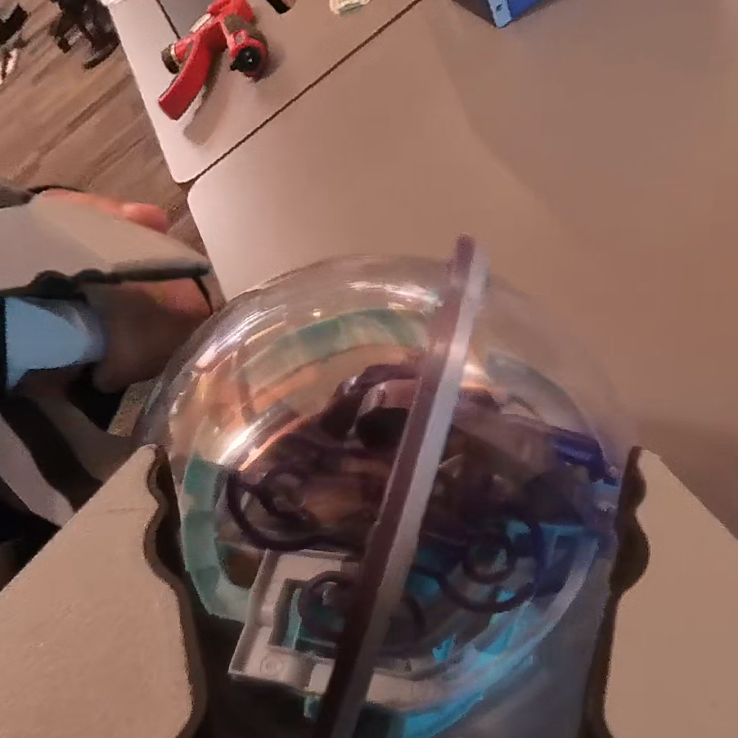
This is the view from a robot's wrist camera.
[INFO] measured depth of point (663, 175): 34.9 cm
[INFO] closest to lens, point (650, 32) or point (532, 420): point (532, 420)
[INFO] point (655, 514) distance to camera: 10.3 cm
